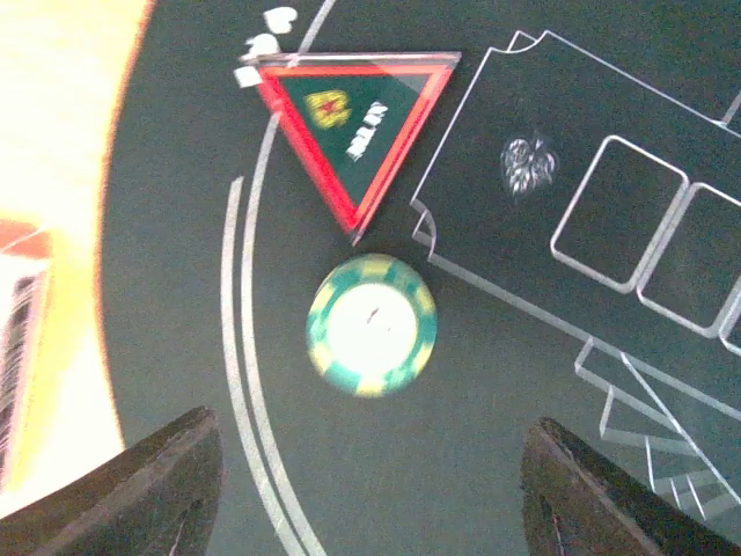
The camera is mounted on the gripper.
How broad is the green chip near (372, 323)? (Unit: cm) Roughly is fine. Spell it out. Four centimetres
